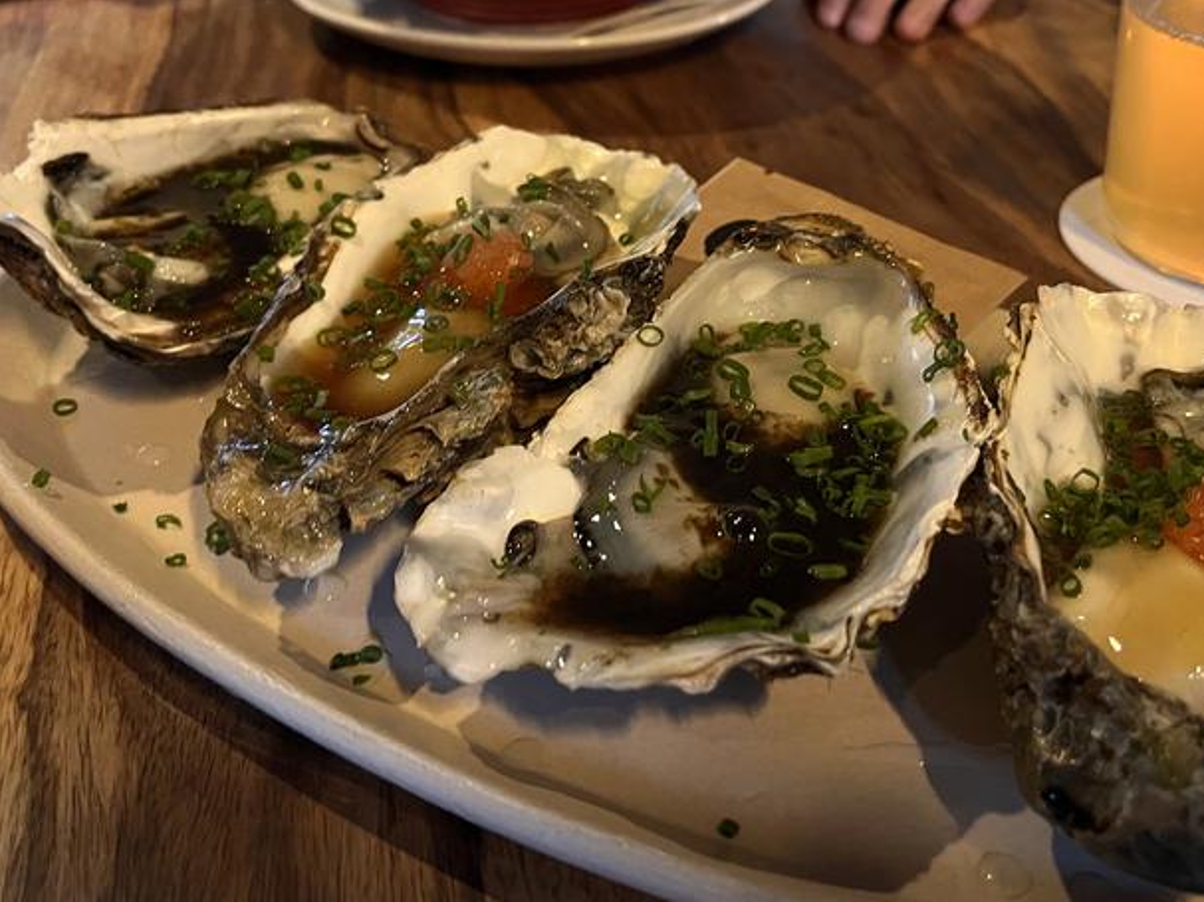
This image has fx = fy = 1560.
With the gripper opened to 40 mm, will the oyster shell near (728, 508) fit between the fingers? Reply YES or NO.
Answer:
NO
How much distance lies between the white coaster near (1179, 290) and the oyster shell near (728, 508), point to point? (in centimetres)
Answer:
That's roughly 13.7 cm.
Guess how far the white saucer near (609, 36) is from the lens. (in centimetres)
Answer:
43.9 cm, roughly.
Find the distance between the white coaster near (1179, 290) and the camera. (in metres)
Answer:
The camera is 0.361 m from the white coaster near (1179, 290).
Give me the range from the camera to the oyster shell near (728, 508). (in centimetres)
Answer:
Estimated at 28.5 cm.
